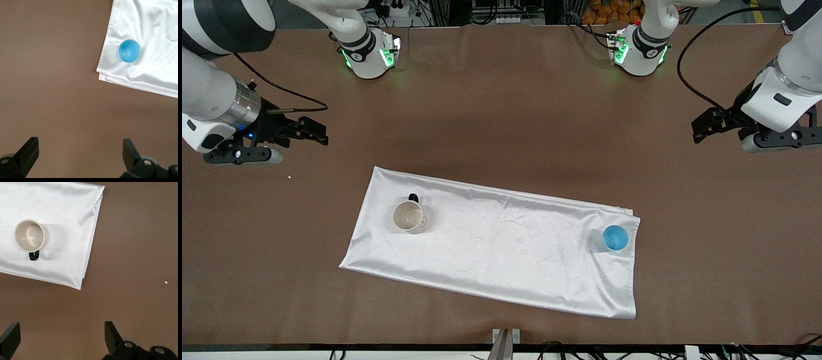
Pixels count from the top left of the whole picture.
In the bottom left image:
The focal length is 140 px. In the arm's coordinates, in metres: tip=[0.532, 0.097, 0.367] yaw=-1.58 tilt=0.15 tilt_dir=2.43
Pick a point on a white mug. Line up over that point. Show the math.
White mug: pixel (29, 235)
Where the gripper would land: (78, 265)
Offset right in the picture ≈ -0.171 m
Offset up in the picture ≈ 0.106 m
Picture right, in the arm's axes = (cos(yaw), sin(yaw)) = (cos(-1.58), sin(-1.58)) = (-0.009, -1.000)
Picture up, in the arm's axes = (-sin(yaw), cos(yaw)) = (1.000, -0.009)
Move = offset right × picture right + offset up × picture up = -0.171 × (-0.009, -1.000) + 0.106 × (1.000, -0.009) = (0.108, 0.170) m
New position = tip + move = (0.532, 0.097) + (0.108, 0.170) = (0.640, 0.267) m
Distance to move = √(0.108² + 0.170²) = 0.201 m
Lined up already (within 0.02 m)? 0.201 ≥ 0.02, so no
